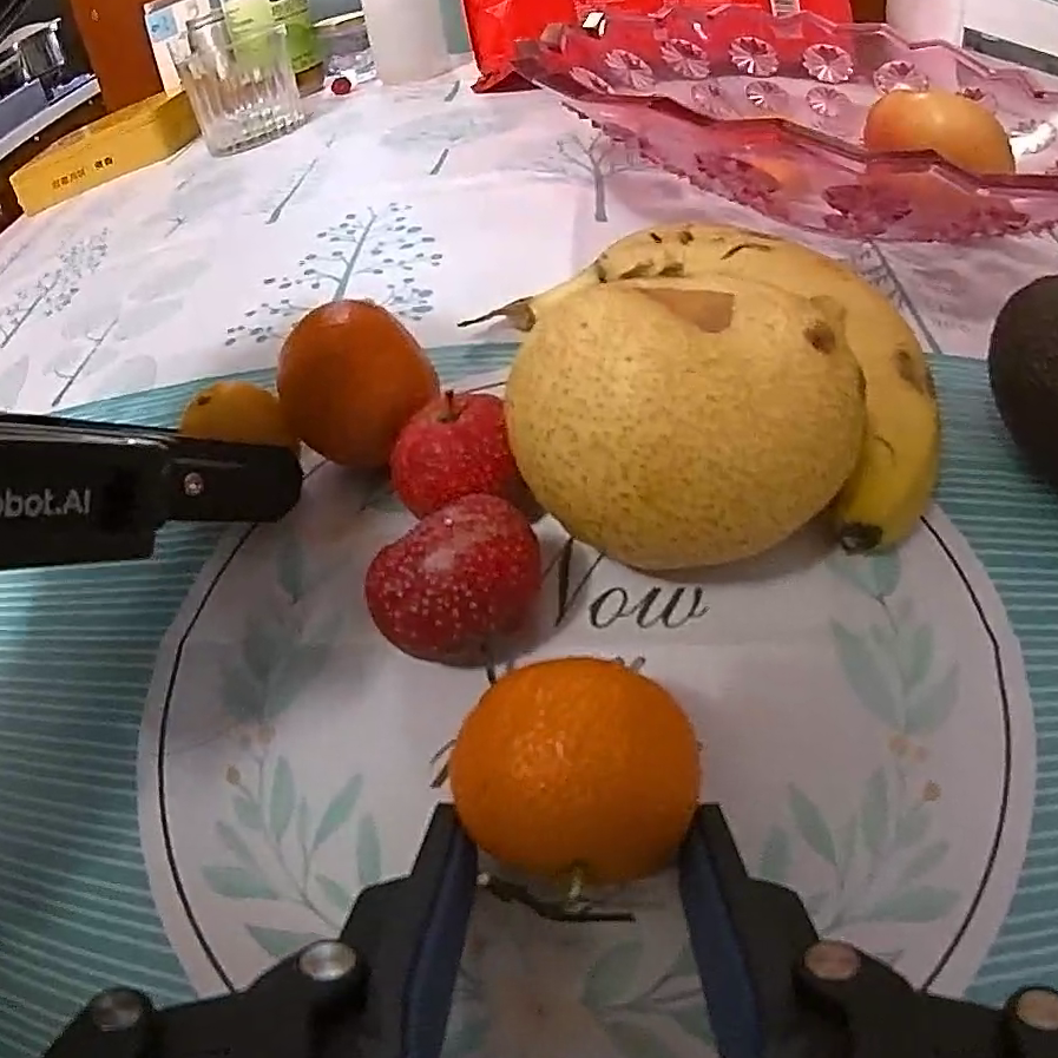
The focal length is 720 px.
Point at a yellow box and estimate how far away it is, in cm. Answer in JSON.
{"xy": [150, 130], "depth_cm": 40.0}
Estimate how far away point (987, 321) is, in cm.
21.3
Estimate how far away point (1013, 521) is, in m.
0.164
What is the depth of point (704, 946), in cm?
9.7
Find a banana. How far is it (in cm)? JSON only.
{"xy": [884, 498], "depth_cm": 14.7}
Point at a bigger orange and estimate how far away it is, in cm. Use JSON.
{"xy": [576, 769], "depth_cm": 10.1}
